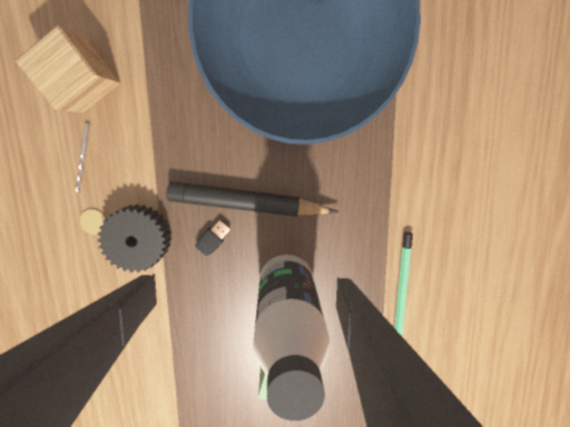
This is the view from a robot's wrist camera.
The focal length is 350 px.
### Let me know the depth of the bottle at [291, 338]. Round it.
about 20 cm

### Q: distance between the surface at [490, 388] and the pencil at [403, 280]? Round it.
about 16 cm

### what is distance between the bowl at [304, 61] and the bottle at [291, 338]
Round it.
about 21 cm

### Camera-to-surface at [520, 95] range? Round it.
about 29 cm

